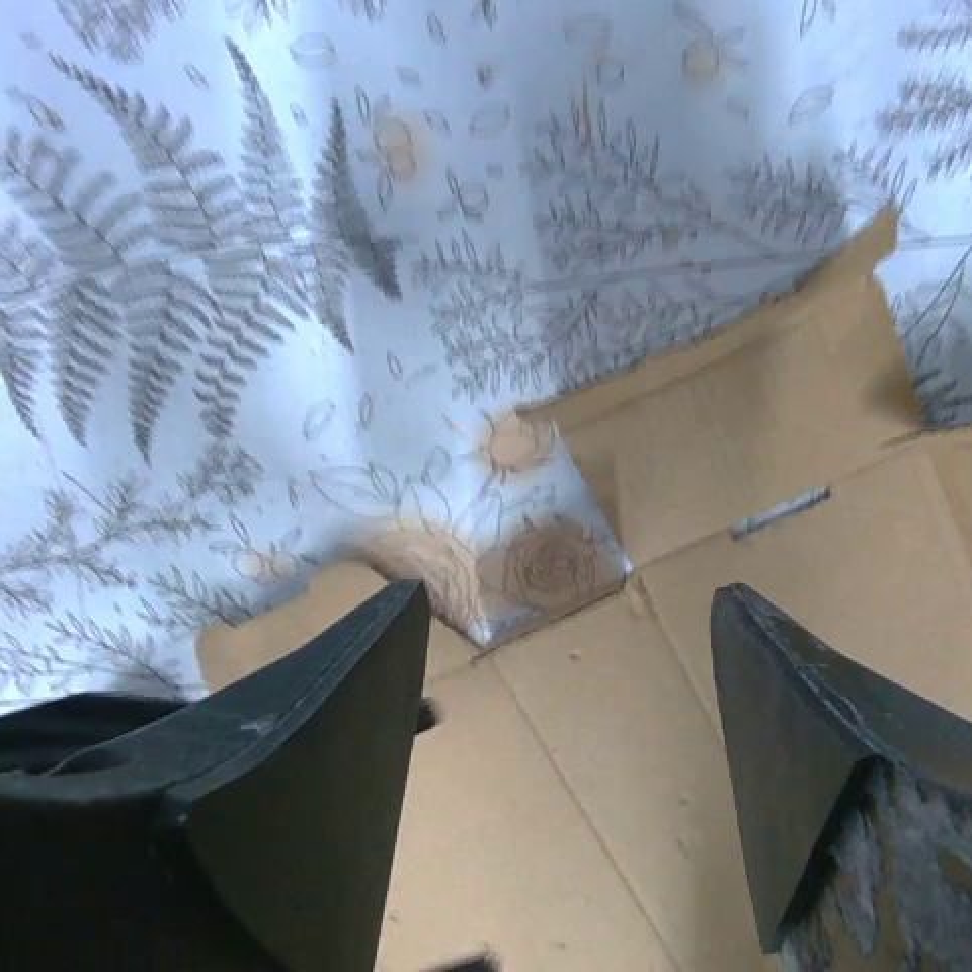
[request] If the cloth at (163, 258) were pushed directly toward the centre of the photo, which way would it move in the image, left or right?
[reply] Right.
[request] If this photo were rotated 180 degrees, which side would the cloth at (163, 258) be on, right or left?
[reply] Right.
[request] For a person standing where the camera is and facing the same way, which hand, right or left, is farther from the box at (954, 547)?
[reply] Left.
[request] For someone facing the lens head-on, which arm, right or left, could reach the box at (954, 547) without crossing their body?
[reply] Left.
